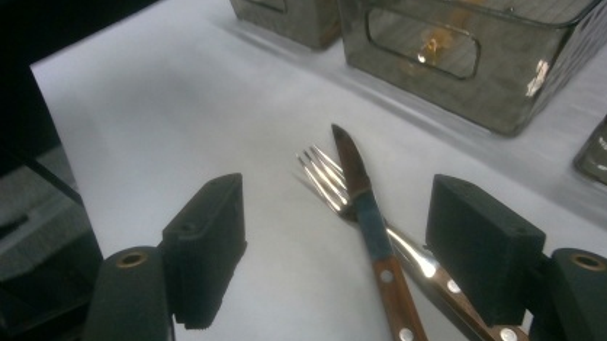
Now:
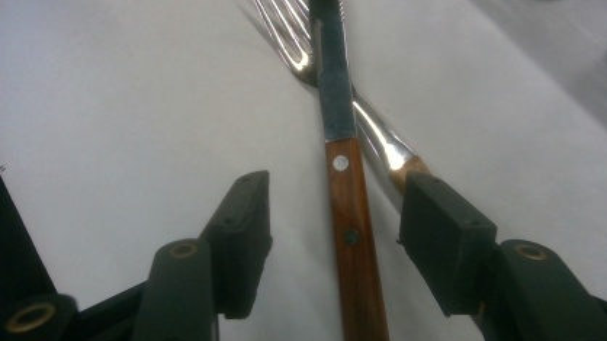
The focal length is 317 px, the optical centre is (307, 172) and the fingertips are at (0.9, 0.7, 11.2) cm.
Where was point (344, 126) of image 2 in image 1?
[384, 248]
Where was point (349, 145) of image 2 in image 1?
[390, 262]
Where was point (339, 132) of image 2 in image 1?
[381, 253]
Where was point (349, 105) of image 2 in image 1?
[384, 232]
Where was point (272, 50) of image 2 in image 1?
[320, 200]
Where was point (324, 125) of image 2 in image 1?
[368, 249]
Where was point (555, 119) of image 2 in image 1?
[548, 221]
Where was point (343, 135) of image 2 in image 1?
[384, 255]
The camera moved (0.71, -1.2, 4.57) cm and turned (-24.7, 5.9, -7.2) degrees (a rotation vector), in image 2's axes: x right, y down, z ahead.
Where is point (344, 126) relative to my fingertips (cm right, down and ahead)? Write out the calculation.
Same point in image 1: (384, 248)
Lens distortion: small
Corrected for the turn = (384, 248) rotated by (24.7, -5.9, 7.2) degrees = (348, 116)
Disparity in y = 116 - 126 = -10 px
Pixels from centre = 116 - 172 = -56 px
Depth = (focal length * move down - pixels from centre * move ahead) / disparity = (317 * (-1.2) - (-56) * 4.57) / (-10) = (-380.4 - (-255.92)) / (-10) = -124.48 / (-10) = 12.4 cm
Right of the camera = (x - centre x) * depth / focal length = (344 - 307) * 12.4 / 317 = 1.4 cm
Down from the camera = (y - centre y) * depth / focal length = (126 - 172) * 12.4 / 317 = -1.8 cm
Offset = (right, down, depth) - fingertips = (1.4, -1.8, 12.4) - (0.9, 0.7, 11.2) = (0.5, -2.5, 1.2) cm
Between the fingers? no
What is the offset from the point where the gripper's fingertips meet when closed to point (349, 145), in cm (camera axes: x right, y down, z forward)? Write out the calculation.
Same point in image 1: (390, 262)
Lens distortion: small
Corrected for the turn = (390, 262) rotated by (24.7, -5.9, 7.2) degrees = (351, 130)
Disparity in y = 130 - 145 = -15 px
Pixels from centre = 130 - 172 = -42 px
Depth = (focal length * move down - pixels from centre * move ahead) / disparity = (317 * (-1.2) - (-42) * 4.57) / (-15) = (-380.4 - (-191.94)) / (-15) = -188.46 / (-15) = 12.6 cm
Right of the camera = (x - centre x) * depth / focal length = (349 - 307) * 12.6 / 317 = 1.7 cm
Down from the camera = (y - centre y) * depth / focal length = (145 - 172) * 12.6 / 317 = -1.1 cm
Offset = (right, down, depth) - fingertips = (1.7, -1.1, 12.6) - (0.9, 0.7, 11.2) = (0.8, -1.8, 1.4) cm
Between the fingers? no
